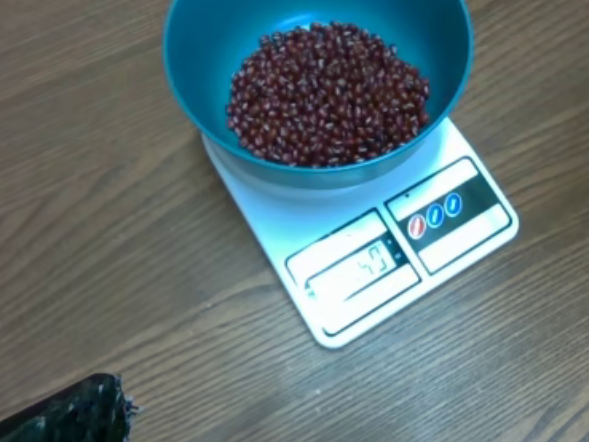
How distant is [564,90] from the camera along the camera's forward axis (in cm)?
37.0

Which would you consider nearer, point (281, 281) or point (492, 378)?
point (492, 378)

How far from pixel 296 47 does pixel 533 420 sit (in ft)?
0.92

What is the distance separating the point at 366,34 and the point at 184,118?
5.72 inches

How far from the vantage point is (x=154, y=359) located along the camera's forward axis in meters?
0.34

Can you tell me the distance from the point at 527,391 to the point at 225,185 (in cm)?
23.1

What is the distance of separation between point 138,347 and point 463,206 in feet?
0.73

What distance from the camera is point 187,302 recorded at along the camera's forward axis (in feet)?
1.13

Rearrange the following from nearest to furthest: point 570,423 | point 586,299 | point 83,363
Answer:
point 570,423
point 586,299
point 83,363

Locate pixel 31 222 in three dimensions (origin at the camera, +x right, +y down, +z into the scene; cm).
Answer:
(-17.3, 0.1, 37.8)

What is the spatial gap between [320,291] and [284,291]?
30 mm

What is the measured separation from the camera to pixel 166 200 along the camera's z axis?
1.223 ft

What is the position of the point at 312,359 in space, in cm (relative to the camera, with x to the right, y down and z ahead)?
(1.2, 8.6, 32.3)

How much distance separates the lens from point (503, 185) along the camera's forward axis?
348 mm

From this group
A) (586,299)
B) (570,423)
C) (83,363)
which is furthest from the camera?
(83,363)

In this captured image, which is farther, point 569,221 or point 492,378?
point 569,221

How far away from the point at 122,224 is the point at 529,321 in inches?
10.89

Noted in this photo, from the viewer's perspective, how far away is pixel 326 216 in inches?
13.04

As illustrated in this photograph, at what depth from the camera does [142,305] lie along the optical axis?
1.142ft

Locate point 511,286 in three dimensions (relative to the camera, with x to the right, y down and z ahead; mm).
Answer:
(142, 43, 323)

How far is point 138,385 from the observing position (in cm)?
33.1

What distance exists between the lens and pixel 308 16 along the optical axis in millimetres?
357

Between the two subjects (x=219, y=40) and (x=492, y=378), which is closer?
(x=492, y=378)
